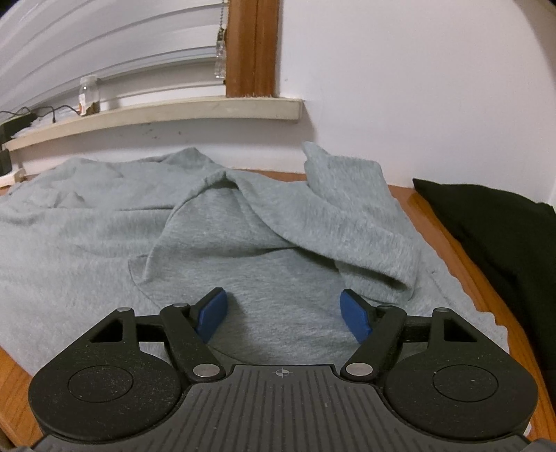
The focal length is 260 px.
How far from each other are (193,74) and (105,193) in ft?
0.934

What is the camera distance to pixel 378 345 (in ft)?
0.226

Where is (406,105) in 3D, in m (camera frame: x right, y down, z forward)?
(0.182, -0.186, 0.328)

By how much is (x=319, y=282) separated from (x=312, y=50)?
319mm

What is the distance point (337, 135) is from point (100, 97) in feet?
1.654

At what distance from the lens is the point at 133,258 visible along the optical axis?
0.596ft

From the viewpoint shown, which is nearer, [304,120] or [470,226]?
[470,226]

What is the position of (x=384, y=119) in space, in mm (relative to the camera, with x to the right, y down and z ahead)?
(149, -165, 344)

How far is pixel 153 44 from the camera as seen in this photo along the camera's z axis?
13.89 inches

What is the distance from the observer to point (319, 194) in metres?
0.211

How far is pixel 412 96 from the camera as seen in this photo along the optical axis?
1.046 ft

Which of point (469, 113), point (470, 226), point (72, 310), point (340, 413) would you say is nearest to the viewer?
point (340, 413)

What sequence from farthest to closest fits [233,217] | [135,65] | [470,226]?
[135,65] > [470,226] > [233,217]

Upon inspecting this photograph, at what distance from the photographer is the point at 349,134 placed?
363mm

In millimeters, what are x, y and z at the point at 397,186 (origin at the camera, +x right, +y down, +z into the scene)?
(177, -69, 382)

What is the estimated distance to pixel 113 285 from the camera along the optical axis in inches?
6.15

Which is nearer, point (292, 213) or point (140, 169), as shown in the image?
point (292, 213)

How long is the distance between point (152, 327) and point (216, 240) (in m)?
0.119

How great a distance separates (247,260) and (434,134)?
34.9 cm

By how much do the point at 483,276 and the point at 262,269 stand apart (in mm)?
217

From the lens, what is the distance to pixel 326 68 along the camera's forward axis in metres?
0.317

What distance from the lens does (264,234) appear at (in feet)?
0.662

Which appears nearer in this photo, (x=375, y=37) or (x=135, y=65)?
(x=375, y=37)
